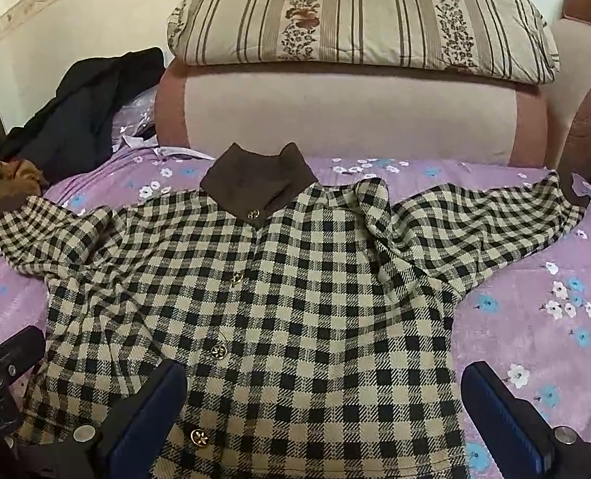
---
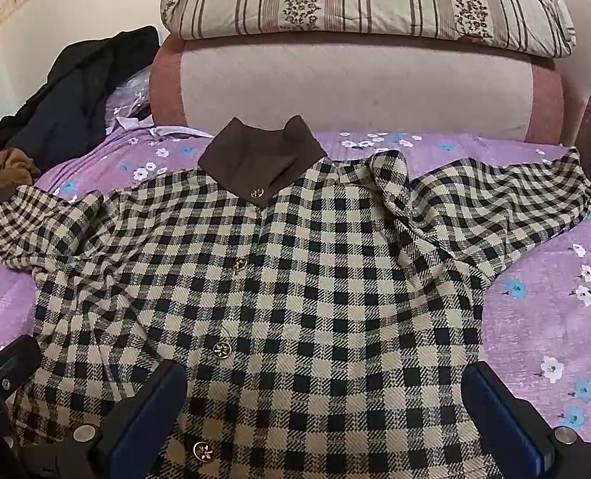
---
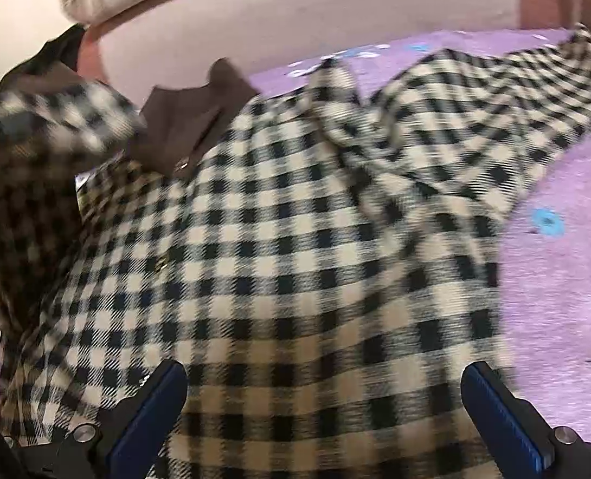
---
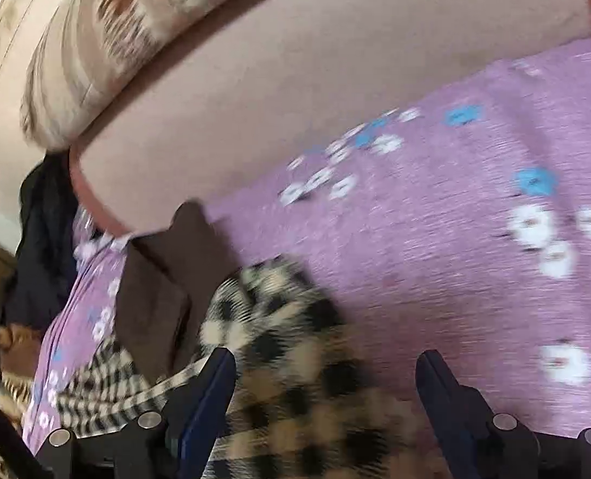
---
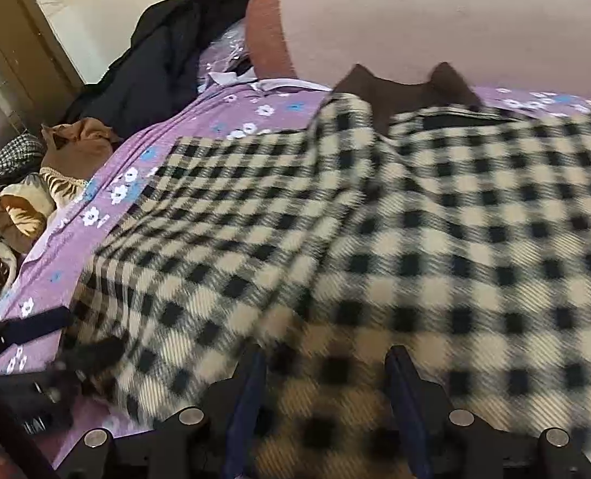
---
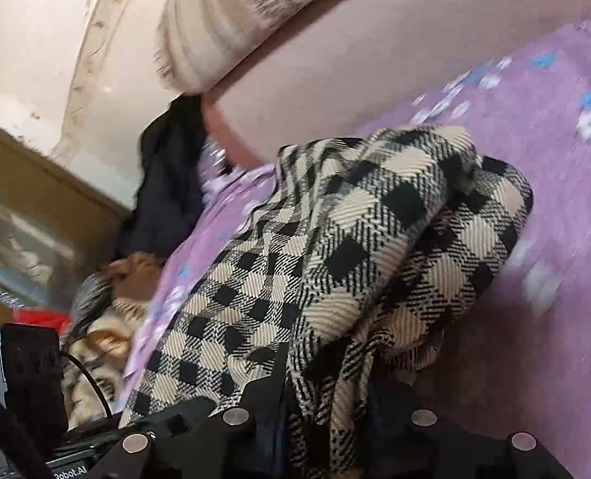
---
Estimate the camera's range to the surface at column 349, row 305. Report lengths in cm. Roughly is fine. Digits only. 8
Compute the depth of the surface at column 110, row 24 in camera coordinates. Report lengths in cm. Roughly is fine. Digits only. 66
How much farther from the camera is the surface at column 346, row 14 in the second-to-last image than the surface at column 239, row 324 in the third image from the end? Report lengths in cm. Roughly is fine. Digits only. 17
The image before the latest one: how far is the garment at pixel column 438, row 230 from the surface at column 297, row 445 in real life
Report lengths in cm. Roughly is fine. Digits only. 13
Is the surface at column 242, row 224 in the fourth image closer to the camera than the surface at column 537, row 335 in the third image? nope
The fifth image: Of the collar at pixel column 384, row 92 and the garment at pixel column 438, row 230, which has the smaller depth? garment
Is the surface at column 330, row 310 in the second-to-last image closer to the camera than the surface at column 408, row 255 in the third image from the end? yep
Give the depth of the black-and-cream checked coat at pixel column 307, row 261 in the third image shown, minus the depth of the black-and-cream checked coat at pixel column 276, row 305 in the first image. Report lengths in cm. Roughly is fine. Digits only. -11
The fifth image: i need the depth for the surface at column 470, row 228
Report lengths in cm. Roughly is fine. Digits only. 17
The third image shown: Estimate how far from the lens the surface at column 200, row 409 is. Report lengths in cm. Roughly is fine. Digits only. 16
